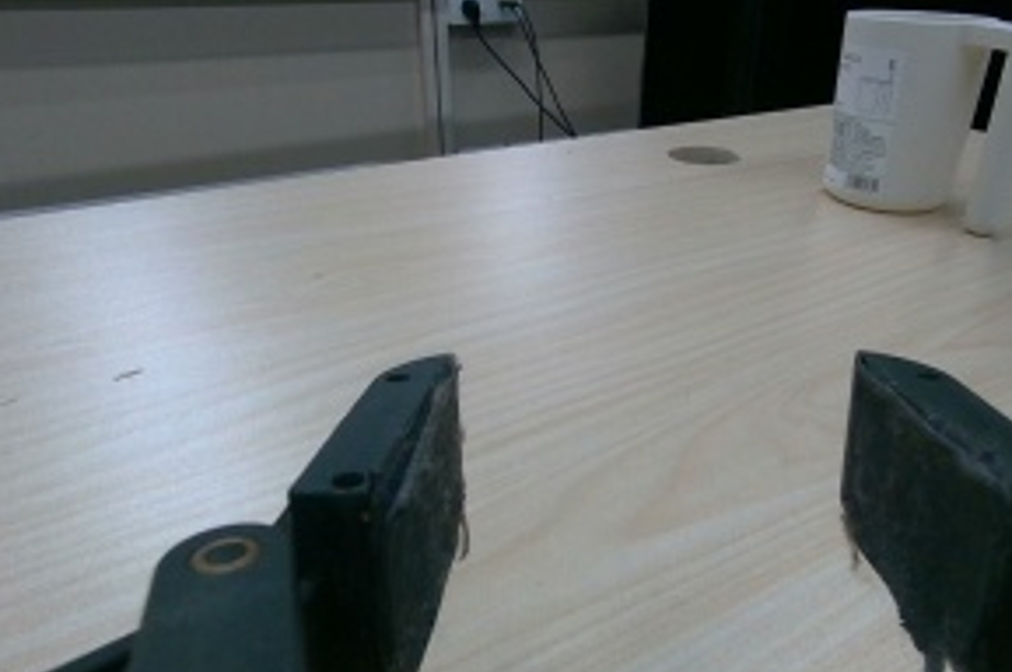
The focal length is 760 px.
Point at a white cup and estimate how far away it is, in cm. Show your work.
Location: (912, 68)
Endpoints: (926, 206), (958, 17)
Apparent size = √((958 - 926)² + (206 - 17)²) = 192 px
Physical size ≈ 9.5 cm
Distance = focal length × physical size / apparent size = 760 × 9.5 / 192 = 37.6 cm
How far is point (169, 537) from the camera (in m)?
0.18
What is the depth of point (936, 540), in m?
0.08
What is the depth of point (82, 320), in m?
0.28
